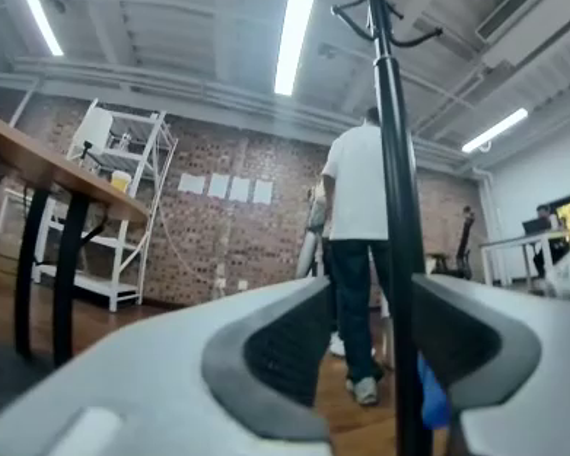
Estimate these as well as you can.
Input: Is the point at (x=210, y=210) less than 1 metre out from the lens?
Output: No.
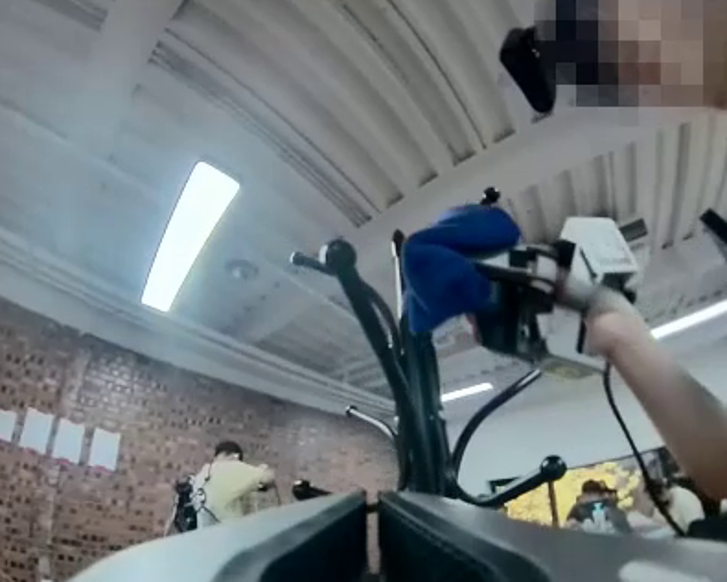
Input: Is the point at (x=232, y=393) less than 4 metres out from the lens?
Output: Yes.
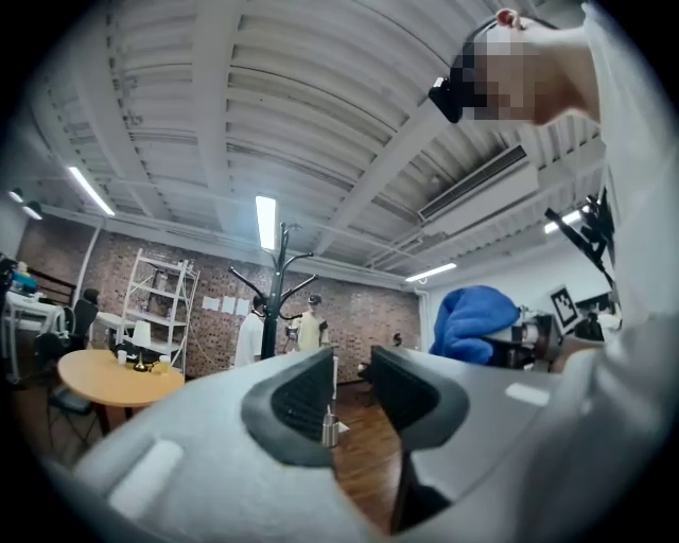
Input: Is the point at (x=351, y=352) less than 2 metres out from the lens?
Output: No.
